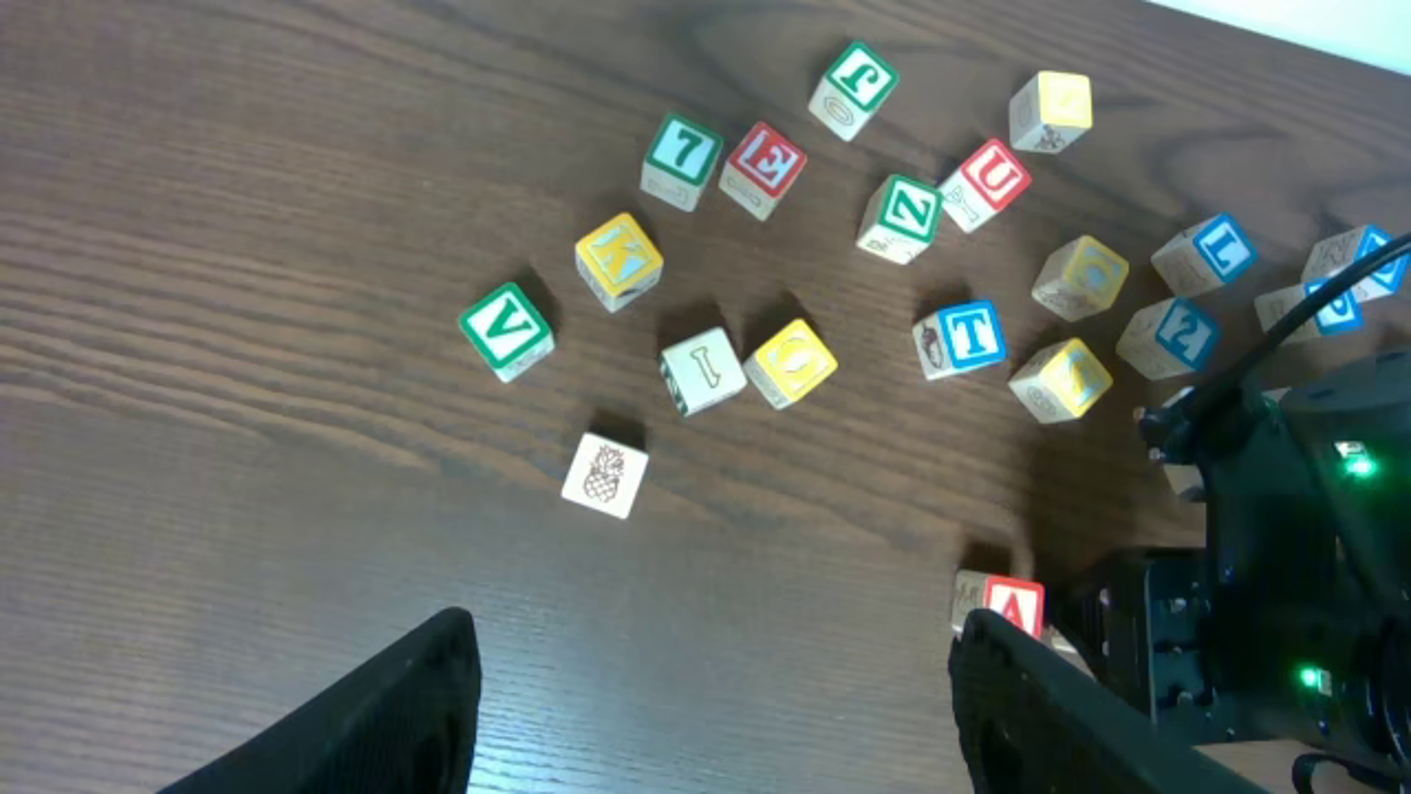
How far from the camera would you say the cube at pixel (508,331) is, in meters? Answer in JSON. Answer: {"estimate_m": 0.314}
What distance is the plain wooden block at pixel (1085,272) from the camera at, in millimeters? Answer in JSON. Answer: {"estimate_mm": 363}
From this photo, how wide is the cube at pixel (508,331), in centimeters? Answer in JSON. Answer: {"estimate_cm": 3.0}
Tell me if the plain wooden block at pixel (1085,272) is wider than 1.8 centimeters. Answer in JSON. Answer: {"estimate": true}
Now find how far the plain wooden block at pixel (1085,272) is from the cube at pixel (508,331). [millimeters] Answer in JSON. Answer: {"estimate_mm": 286}
